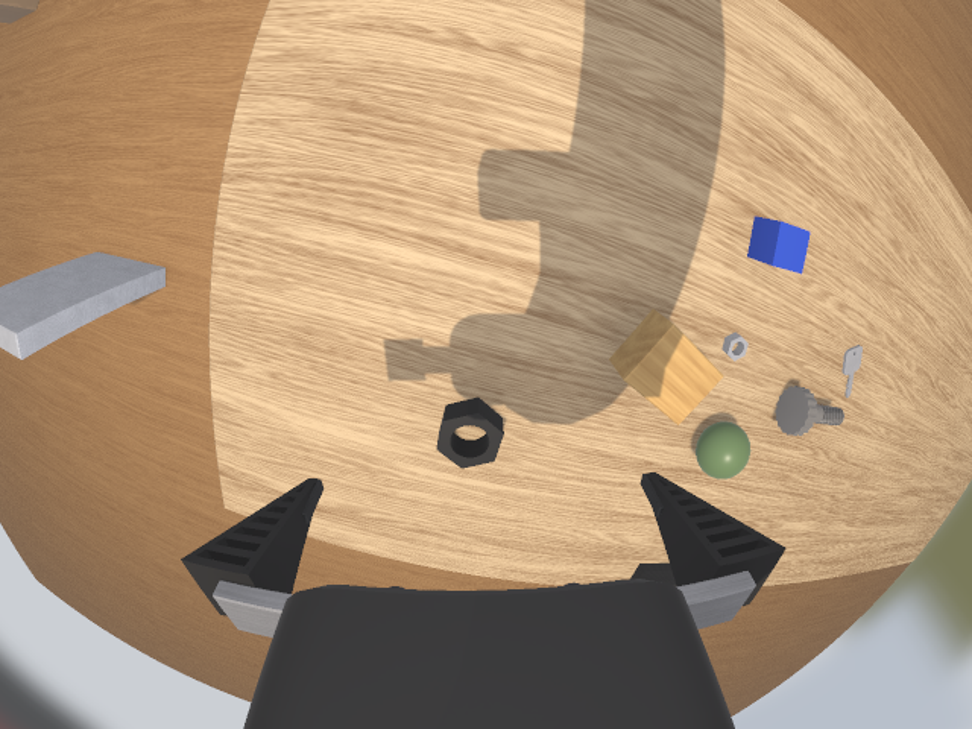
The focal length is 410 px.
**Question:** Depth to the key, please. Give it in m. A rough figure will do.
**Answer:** 0.26 m.

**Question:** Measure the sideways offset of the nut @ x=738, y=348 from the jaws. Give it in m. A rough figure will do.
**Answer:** Right 0.18 m.

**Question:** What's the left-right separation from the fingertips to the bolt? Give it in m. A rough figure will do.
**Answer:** Right 0.24 m.

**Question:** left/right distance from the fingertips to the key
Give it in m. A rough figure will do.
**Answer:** Right 0.32 m.

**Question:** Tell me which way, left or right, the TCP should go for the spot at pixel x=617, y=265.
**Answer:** Right.

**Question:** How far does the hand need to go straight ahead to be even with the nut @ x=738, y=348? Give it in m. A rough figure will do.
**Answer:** 0.13 m.

